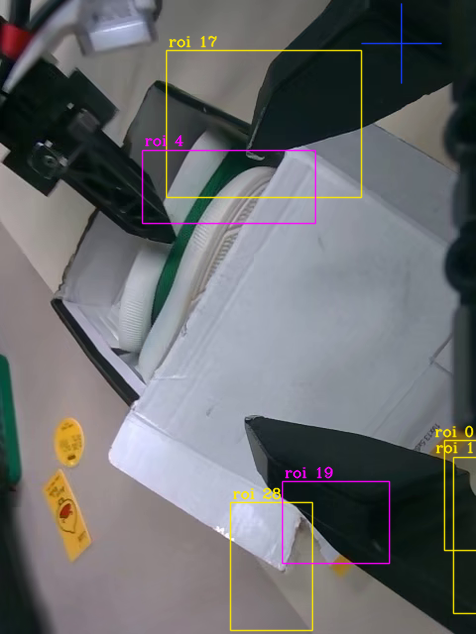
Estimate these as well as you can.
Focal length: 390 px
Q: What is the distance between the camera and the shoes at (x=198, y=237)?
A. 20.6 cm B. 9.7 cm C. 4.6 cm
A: A. 20.6 cm
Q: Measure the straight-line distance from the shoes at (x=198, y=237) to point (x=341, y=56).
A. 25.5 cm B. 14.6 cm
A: B. 14.6 cm
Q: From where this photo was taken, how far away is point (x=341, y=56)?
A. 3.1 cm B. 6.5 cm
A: B. 6.5 cm
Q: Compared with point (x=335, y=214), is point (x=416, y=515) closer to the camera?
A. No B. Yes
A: B. Yes
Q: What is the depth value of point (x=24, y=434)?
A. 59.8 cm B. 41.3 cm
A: B. 41.3 cm
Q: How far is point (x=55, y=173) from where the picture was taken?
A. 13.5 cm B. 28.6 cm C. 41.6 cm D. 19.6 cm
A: D. 19.6 cm
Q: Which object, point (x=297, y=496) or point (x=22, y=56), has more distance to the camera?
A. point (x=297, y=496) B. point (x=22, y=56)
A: B. point (x=22, y=56)
